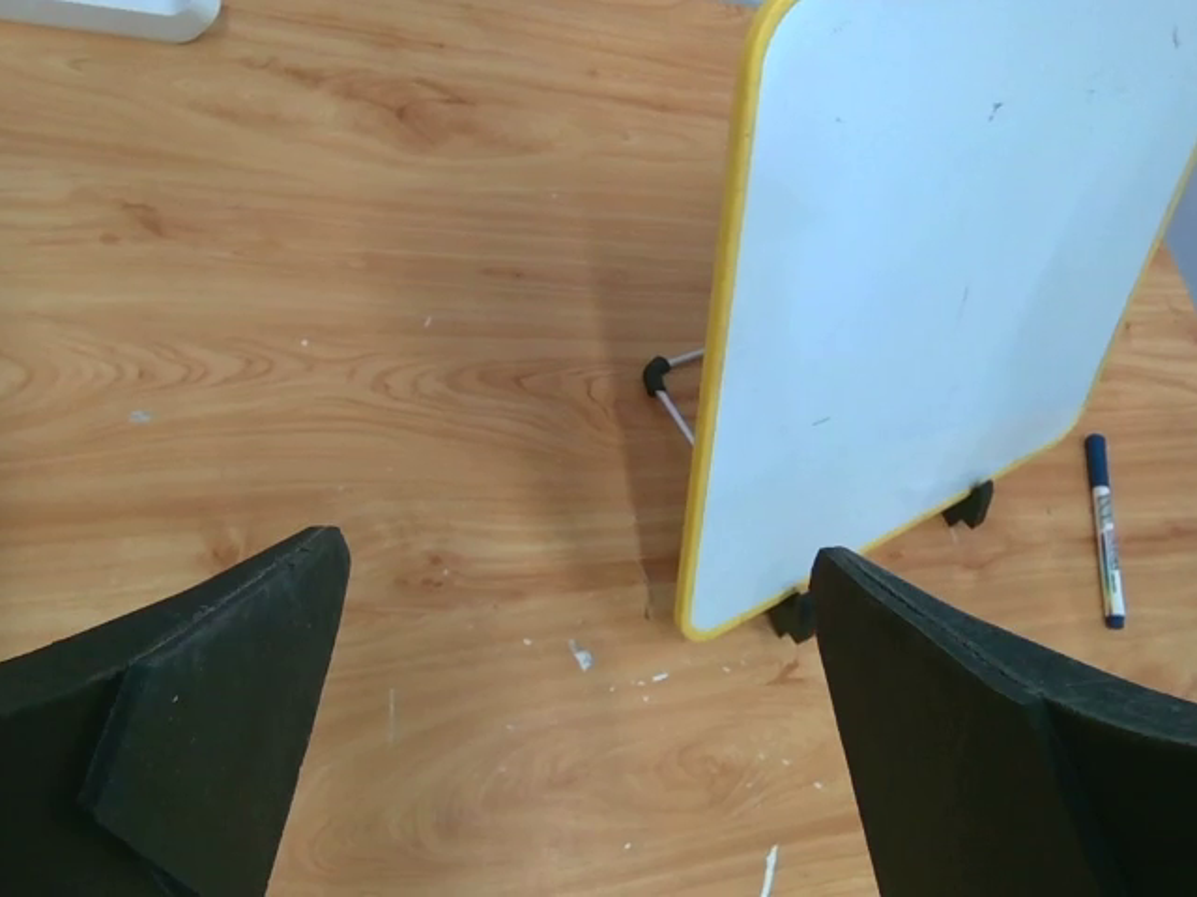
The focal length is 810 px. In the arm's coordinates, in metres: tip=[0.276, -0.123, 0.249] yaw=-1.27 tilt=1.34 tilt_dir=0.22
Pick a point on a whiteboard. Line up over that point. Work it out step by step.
Whiteboard: pixel (969, 131)
Spot straight below the gripper: (396, 721)
Gap right in the image ≈ 0.165 m
Gap up in the image ≈ 0.202 m
Image right, in the arm's axes = (cos(yaw), sin(yaw)) = (cos(-1.27), sin(-1.27)) = (0.296, -0.955)
Image up, in the arm's axes = (-sin(yaw), cos(yaw)) = (0.955, 0.296)
Move = gap right · image right + gap up · image up = 0.165 · (0.296, -0.955) + 0.202 · (0.955, 0.296) = (0.242, -0.098) m
Goal = tip + move = (0.276, -0.123) + (0.242, -0.098) = (0.518, -0.221) m
Distance to move = √(0.242² + (-0.098)²) = 0.261 m
Lined up before moving (within 0.02 m)? 0.261 ≥ 0.02, so no
